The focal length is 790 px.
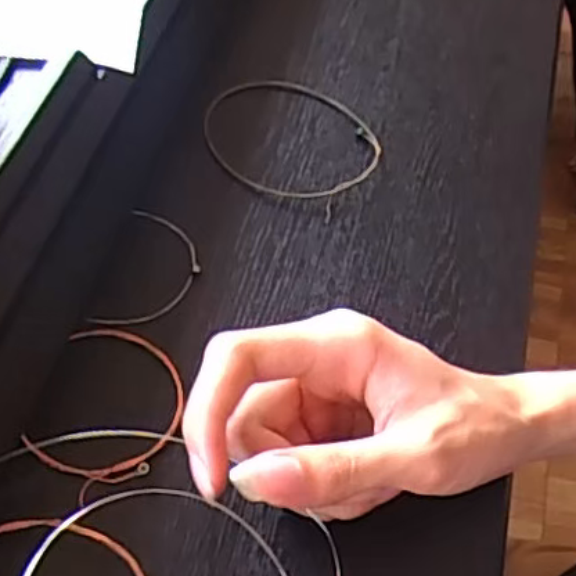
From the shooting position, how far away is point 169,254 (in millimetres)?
363

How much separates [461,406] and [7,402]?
176 millimetres

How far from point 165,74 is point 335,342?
0.205 m

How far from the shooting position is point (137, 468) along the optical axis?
300 millimetres

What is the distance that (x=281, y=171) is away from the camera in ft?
1.335

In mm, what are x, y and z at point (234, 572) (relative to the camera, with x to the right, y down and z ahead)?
(-19, 106, 287)

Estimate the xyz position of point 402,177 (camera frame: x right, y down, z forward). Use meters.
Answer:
(0.061, -0.057, 0.419)

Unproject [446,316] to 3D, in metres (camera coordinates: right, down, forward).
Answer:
(0.076, 0.014, 0.371)

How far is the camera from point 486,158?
0.439 meters

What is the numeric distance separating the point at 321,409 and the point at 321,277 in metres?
0.100

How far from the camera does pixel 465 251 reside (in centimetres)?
39.9

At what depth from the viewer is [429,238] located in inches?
15.69

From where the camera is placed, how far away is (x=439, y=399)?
10.48 inches

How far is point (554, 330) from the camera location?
1.250 m

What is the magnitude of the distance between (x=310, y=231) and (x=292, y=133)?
6.5cm

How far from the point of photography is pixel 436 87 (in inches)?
18.34
